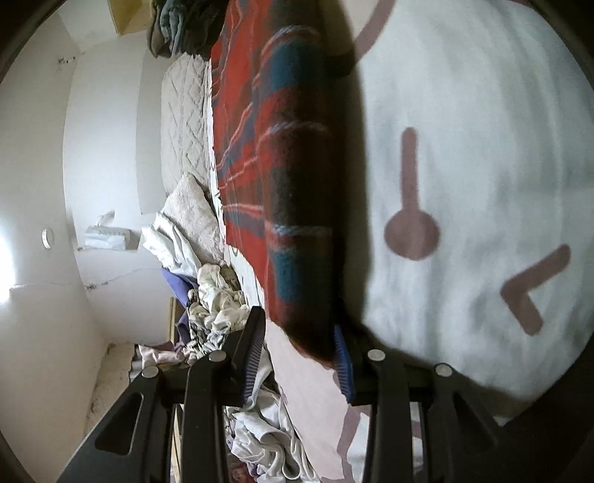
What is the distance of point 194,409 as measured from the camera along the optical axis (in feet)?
0.16

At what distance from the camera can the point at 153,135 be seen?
3.407ft

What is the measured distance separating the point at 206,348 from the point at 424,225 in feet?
1.39

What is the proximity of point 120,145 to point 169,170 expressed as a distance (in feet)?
1.89

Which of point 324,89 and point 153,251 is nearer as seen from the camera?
point 324,89

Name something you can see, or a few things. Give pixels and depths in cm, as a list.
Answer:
- beige pillow (193, 219): 74.4 cm

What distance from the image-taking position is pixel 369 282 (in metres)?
0.09

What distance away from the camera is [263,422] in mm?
261

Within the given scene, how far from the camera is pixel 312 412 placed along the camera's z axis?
6.73 inches

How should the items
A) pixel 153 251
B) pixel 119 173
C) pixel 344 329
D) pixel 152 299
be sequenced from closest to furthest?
pixel 344 329, pixel 153 251, pixel 119 173, pixel 152 299

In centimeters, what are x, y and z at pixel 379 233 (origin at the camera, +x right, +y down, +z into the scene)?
(3.2, -0.8, 8.3)

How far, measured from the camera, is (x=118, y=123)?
91.4 centimetres

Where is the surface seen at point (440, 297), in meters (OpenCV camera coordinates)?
(0.047, 0.014, 0.062)

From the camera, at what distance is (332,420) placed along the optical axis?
13.4cm

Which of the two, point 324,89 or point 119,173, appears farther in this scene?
point 119,173

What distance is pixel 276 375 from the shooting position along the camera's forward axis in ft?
0.96

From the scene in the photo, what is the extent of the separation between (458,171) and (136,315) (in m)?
1.71

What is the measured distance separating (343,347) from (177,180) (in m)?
0.98
